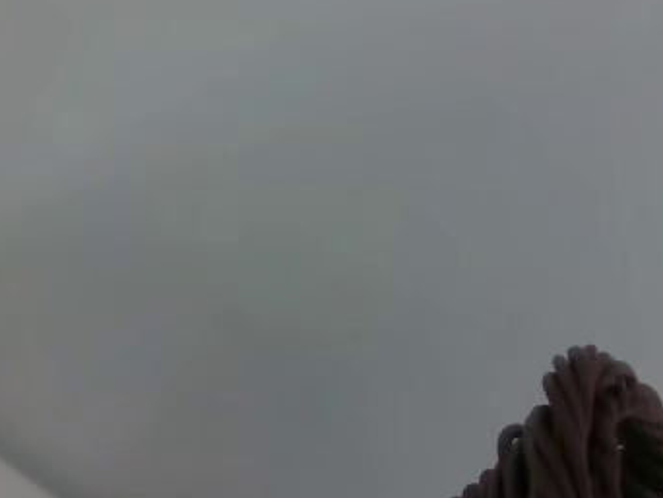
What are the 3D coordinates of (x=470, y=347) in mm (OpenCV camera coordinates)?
(48, 35, 422)

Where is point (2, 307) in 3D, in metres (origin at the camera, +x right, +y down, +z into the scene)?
(-0.107, 0.019, 0.380)

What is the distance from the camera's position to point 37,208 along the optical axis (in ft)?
1.185

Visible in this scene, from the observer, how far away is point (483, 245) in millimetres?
400

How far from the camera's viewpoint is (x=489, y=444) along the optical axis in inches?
17.57

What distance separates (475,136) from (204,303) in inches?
4.10

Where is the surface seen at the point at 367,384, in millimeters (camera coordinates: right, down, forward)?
(13, 48, 424)

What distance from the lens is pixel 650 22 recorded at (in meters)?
0.368

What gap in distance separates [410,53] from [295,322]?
102 mm

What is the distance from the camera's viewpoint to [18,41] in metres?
0.324

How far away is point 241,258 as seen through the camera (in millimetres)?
387

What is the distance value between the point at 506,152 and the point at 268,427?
5.17 inches

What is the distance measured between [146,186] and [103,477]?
0.400 feet

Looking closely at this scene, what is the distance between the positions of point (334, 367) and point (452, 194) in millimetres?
76

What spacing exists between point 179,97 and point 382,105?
63mm

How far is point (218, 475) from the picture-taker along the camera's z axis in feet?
1.429

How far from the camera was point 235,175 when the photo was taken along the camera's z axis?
0.370 m

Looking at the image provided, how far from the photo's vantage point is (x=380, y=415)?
0.432 m
